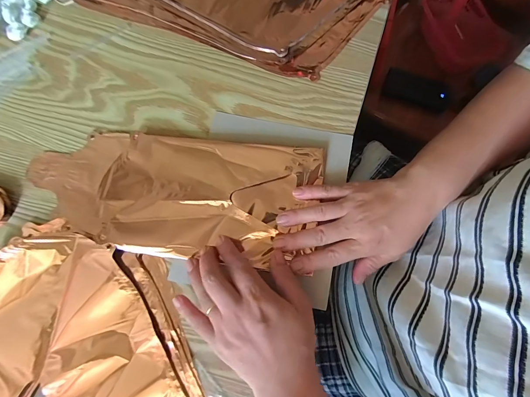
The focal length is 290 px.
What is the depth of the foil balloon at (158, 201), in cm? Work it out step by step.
Edges: (36, 158), (322, 183)
Actual span ≈ 30.9 cm
Apparent span = √((322 − 36)² + (183 − 158)²) = 287 px
Depth = focal length × actual span / apparent span = 290 × 30.9 / 287 = 31.2 cm
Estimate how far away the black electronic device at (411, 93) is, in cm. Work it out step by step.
Edges: (384, 80), (449, 102)
Actual span ≈ 16.7 cm
Apparent span = √((449 − 384)² + (102 − 80)²) = 69 px
Depth = focal length × actual span / apparent span = 290 × 16.7 / 69 = 70.2 cm
